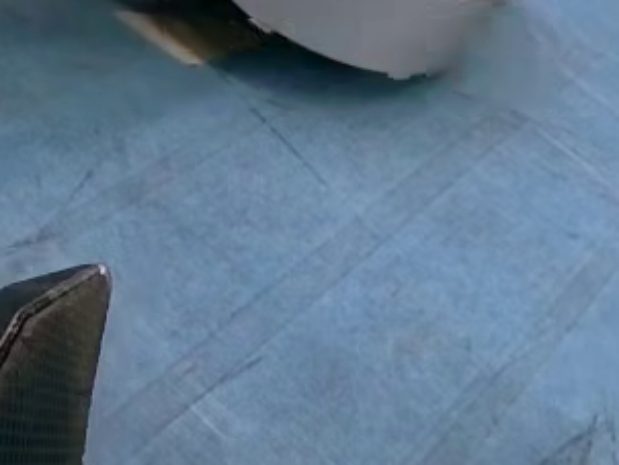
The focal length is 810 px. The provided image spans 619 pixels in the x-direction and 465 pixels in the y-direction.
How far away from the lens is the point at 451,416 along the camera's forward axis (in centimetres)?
14.4

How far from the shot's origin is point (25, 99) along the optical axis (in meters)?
0.178

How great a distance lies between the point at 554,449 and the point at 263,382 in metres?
0.052

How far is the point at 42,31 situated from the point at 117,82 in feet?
0.081

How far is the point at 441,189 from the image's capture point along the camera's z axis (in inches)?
7.20

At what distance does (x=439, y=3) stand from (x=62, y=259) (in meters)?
0.096

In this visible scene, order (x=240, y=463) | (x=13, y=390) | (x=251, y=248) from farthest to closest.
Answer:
(x=251, y=248)
(x=240, y=463)
(x=13, y=390)

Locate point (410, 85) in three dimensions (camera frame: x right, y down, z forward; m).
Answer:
(0.026, -0.038, 0.207)

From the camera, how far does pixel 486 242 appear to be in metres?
0.174

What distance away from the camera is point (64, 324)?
86 millimetres

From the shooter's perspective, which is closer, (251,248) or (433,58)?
(251,248)

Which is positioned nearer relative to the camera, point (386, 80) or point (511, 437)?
point (511, 437)

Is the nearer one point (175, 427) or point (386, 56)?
point (175, 427)

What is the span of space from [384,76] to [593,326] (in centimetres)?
8.2

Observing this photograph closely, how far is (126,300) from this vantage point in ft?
0.487

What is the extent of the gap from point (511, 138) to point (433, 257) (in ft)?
0.163

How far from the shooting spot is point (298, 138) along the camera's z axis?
186mm

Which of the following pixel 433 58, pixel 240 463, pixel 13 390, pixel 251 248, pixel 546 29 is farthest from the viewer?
pixel 546 29

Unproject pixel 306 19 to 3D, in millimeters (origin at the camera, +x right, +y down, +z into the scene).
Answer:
(-1, -47, 176)

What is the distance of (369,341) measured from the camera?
0.152 meters

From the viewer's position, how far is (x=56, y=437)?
0.083 metres

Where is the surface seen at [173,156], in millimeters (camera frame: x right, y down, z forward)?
(-30, -17, 176)
